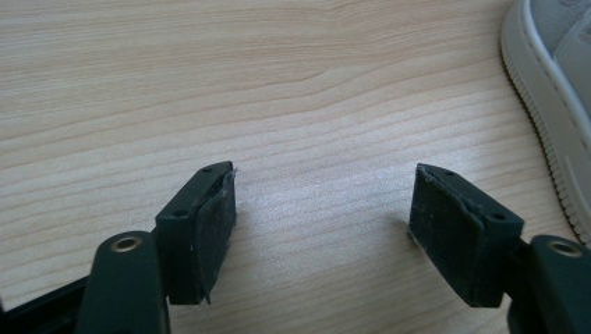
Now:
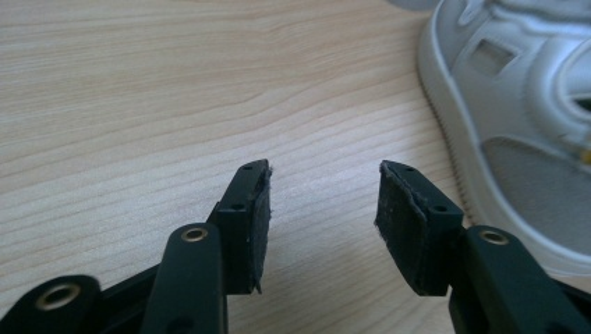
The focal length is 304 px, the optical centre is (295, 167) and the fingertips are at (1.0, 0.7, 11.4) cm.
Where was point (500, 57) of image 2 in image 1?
out of view
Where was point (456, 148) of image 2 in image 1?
[553, 143]
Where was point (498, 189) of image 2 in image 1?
out of view
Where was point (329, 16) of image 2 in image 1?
out of view
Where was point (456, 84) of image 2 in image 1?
[560, 67]
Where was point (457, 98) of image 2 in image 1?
[563, 83]
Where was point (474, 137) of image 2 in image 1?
[587, 128]
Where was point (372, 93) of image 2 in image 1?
[448, 78]
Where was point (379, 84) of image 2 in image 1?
[456, 68]
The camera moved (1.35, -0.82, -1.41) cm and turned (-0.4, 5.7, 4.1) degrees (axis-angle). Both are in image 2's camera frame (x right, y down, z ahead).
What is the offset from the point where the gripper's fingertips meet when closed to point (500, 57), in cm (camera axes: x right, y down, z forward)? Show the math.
Match in image 1: out of view, so can't triangulate
Depth by eye ~ 11.9 cm
Right of the camera = (x - centre x) * depth / focal length = (500 - 295) * 11.9 / 304 = 8.0 cm
Down from the camera = (y - centre y) * depth / focal length = (57 - 167) * 11.9 / 304 = -4.3 cm
From the fingertips = (right, down, depth) - fingertips = (8.0, -4.3, 11.9) - (1.0, 0.7, 11.4) = (7.0, -5.0, 0.5) cm
Is that point where the fingertips would close? no
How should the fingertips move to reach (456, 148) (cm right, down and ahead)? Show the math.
Match in image 1: (553, 143)
Lens distortion: small
Corrected for the turn = (553, 143) rotated by (0.4, -5.7, -4.1) degrees = (503, 127)
Shift in x = 503 - 456 = 47 px
Pixels from centre = 503 - 295 = 208 px
Depth = (focal length * move right - pixels from centre * move ahead) / shift = (304 * 1.35 - 208 * (-1.41)) / 47 = (410.4 - (-293.28)) / 47 = 703.68 / 47 = 15.0 cm
Right of the camera = (x - centre x) * depth / focal length = (456 - 295) * 15.0 / 304 = 7.9 cm
Down from the camera = (y - centre y) * depth / focal length = (148 - 167) * 15.0 / 304 = -0.9 cm
From the fingertips = (right, down, depth) - fingertips = (7.9, -0.9, 15.0) - (1.0, 0.7, 11.4) = (6.9, -1.6, 3.6) cm
Is that point where the fingertips would close? no
